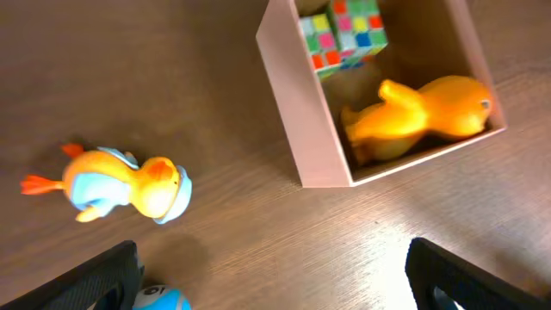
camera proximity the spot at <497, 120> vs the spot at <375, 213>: the spot at <497, 120>
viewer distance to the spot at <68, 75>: 26.9 centimeters
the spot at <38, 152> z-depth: 25.5 centimeters
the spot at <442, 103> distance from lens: 27.0 centimeters
